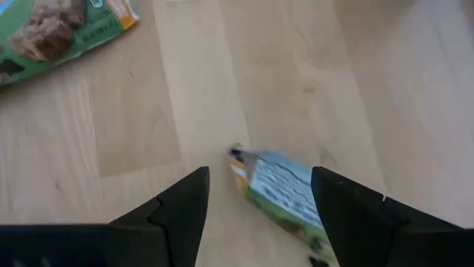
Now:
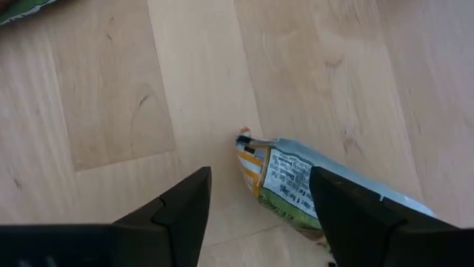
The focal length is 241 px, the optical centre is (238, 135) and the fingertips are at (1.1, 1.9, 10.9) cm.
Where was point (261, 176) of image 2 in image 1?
[249, 180]
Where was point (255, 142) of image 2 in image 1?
[245, 154]
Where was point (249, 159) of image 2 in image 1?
[240, 166]
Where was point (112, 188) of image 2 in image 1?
[130, 191]
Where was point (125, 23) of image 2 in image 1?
[143, 61]
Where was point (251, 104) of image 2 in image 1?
[241, 123]
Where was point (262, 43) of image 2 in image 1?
[251, 75]
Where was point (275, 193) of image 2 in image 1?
[261, 194]
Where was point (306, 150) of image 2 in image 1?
[285, 160]
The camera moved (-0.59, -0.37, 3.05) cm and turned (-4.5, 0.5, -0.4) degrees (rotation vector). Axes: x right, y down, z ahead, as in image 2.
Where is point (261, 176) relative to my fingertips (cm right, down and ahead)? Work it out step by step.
Same point in image 1: (249, 180)
Lens distortion: small
Without the rotation = (249, 180) rotated by (4.5, -0.5, 0.4) degrees = (247, 161)
Disparity in y = 161 - 176 = -15 px
Pixels from centre = 161 - 135 = 26 px
Depth = (focal length * move down - pixels from centre * move ahead) / disparity = (241 * (-0.37) - 26 * 3.05) / (-15) = (-89.17 - 79.3) / (-15) = -168.47 / (-15) = 11.2 cm
Right of the camera = (x - centre x) * depth / focal length = (261 - 238) * 11.2 / 241 = 1.1 cm
Down from the camera = (y - centre y) * depth / focal length = (176 - 135) * 11.2 / 241 = 1.9 cm
From the fingertips = (right, down, depth) - fingertips = (1.1, 1.9, 11.2) - (1.1, 1.9, 10.9) = (0.0, 0.0, 0.3) cm
If I closed now, would that point be between the fingertips? yes
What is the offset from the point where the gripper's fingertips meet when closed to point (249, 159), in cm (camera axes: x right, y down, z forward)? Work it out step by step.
Same point in image 1: (240, 166)
Lens distortion: small, but there's too little parallax to triangulate reliably
Depth by eye ≈ 10.7 cm
Right of the camera = (x - centre x) * depth / focal length = (249 - 238) * 10.7 / 241 = 0.5 cm
Down from the camera = (y - centre y) * depth / focal length = (159 - 135) * 10.7 / 241 = 1.1 cm
From the fingertips = (right, down, depth) - fingertips = (0.5, 1.1, 10.7) - (1.1, 1.9, 10.9) = (-0.6, -0.8, -0.2) cm
If I closed now, would that point be between the fingertips? yes
